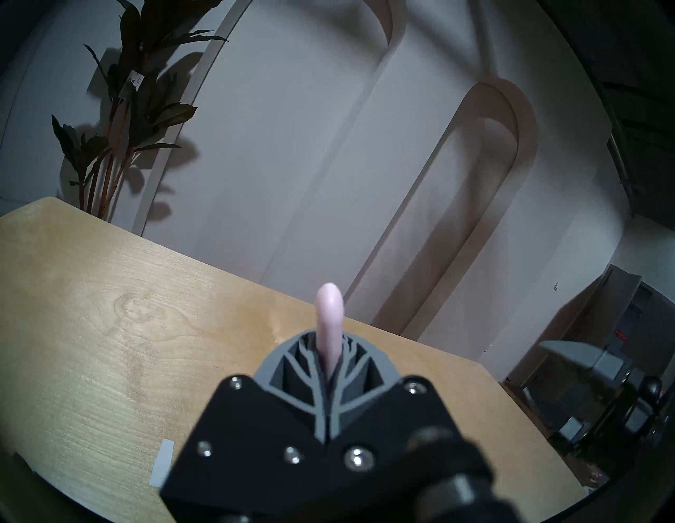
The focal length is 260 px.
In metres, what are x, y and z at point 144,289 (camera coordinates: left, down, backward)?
(0.266, 0.037, -0.327)

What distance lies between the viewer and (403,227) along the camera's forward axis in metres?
2.02

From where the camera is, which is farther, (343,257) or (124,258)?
(343,257)

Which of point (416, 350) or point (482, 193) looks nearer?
point (416, 350)

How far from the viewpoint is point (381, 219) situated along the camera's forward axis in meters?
1.75

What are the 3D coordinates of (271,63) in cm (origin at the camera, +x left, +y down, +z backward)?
(37.7, -116.5, -134.2)

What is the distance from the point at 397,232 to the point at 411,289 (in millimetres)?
577

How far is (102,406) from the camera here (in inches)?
6.91

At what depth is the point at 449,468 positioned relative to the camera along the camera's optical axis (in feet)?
0.16

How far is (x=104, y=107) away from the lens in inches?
41.95

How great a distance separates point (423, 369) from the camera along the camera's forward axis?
1.831ft

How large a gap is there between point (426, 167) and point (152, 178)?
73.02 inches

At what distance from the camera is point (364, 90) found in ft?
4.83

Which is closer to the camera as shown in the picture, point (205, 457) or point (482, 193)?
point (205, 457)

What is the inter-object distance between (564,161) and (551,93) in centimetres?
60.8

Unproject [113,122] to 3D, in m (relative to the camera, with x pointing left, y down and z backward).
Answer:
(1.115, -0.706, -1.040)

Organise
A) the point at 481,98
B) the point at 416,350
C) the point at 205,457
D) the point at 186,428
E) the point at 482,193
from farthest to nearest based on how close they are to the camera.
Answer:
the point at 482,193 → the point at 481,98 → the point at 416,350 → the point at 186,428 → the point at 205,457

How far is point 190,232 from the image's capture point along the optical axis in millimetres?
1623

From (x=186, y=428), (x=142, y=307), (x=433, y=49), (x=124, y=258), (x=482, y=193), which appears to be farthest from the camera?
(x=482, y=193)

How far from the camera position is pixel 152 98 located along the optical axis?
41.49 inches

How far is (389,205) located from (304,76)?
0.96 m

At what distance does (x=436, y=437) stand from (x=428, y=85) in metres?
1.85

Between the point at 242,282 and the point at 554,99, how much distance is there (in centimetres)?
258.5
